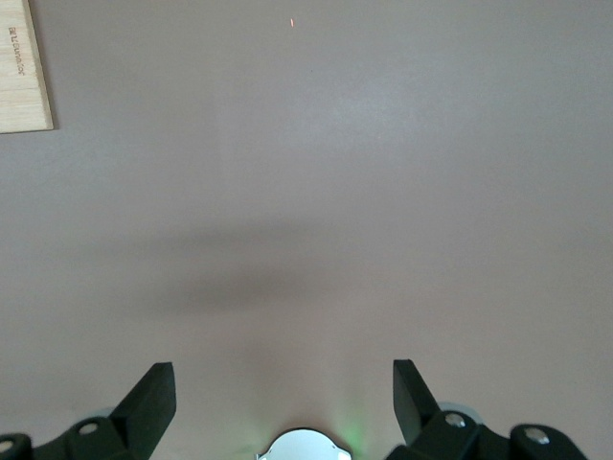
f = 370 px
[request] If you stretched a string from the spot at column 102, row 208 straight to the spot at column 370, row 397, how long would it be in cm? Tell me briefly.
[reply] Close to 61.1 cm.
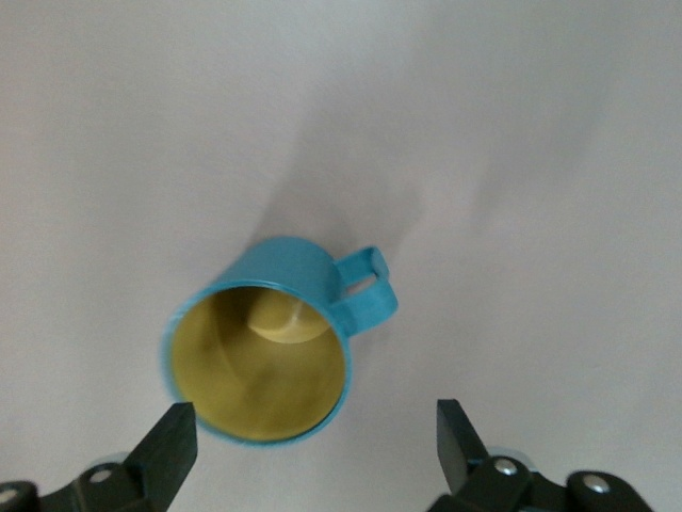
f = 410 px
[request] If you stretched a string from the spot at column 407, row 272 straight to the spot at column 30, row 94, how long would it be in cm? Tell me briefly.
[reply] Close to 24.0 cm.
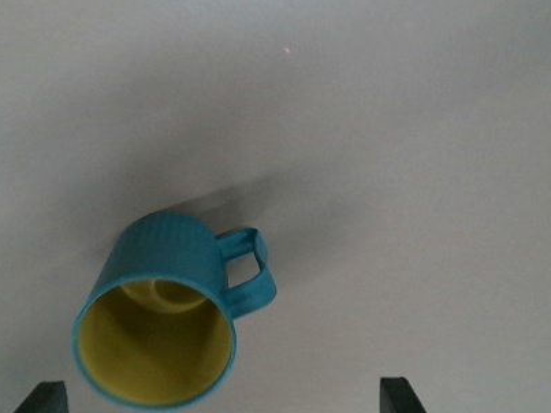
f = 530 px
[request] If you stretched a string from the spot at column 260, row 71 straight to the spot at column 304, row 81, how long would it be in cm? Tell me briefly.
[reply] Close to 2.7 cm.
